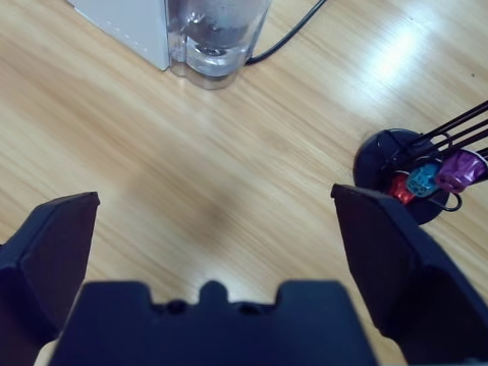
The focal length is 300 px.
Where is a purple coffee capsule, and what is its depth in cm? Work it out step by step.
Location: (465, 165)
Edges: (450, 156), (470, 185)
Span in pixels = √((470 - 450)² + (185 - 156)²) = 35 px
Physical span ≈ 2.7 cm
Depth = focal length · physical span / span in pixels = 300 · 2.7 / 35 = 23.1 cm
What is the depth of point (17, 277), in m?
0.07
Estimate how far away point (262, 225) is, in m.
0.32
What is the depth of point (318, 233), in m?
0.32
